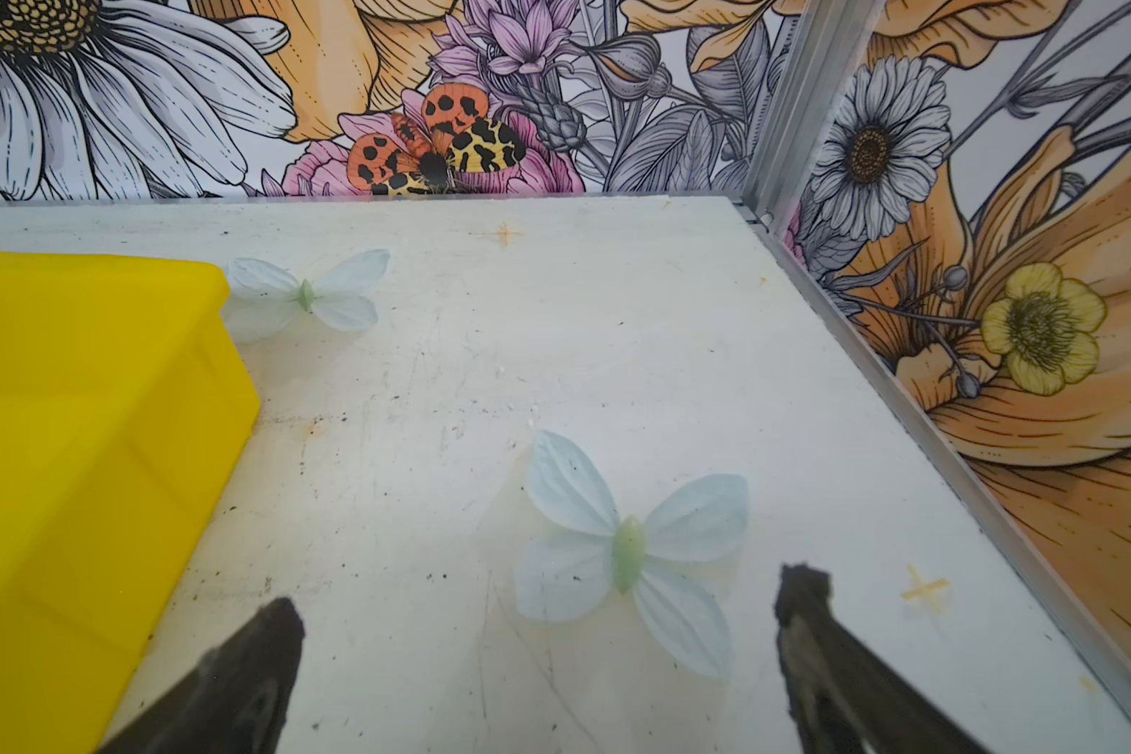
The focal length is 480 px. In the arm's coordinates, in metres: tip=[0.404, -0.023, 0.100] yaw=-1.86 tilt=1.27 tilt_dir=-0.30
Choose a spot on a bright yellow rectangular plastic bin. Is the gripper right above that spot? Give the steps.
Bright yellow rectangular plastic bin: at (62, 406)
Where the gripper would land: (524, 727)
Gap right in the image ≈ -0.227 m
Gap up in the image ≈ 0.117 m
Image right, in the arm's axes = (cos(yaw), sin(yaw)) = (cos(-1.86), sin(-1.86)) = (-0.285, -0.958)
Image up, in the arm's axes = (-sin(yaw), cos(yaw)) = (0.958, -0.285)
Move = gap right × image right + gap up × image up = -0.227 × (-0.285, -0.958) + 0.117 × (0.958, -0.285) = (0.177, 0.184) m
New position = tip + move = (0.404, -0.023) + (0.177, 0.184) = (0.581, 0.161) m
Length of the move = √(0.177² + 0.184²) = 0.255 m
Lined up (within 0.02 m)? 0.255 ≥ 0.02, so no
